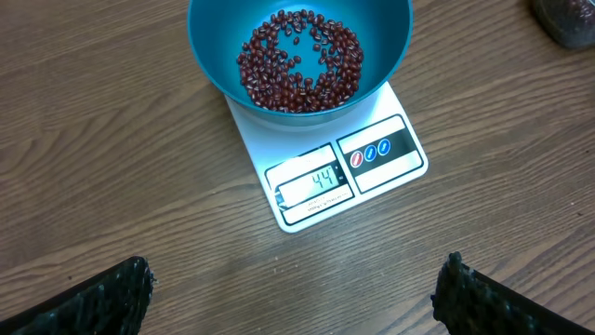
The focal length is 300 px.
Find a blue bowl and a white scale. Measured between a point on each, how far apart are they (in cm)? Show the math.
Blue bowl: at (224, 20), depth ≈ 26.4 cm
White scale: at (329, 164), depth ≈ 28.0 cm
Gap across the image ≈ 15.7 cm
Depth gap = 28.0 − 26.4 = 1.6 cm
Distance = √(gap across the image² + depth gap²) = √(15.7² + 1.6²) = 15.8 cm
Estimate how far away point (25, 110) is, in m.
0.321
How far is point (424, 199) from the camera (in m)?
0.290
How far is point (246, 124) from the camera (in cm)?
28.8
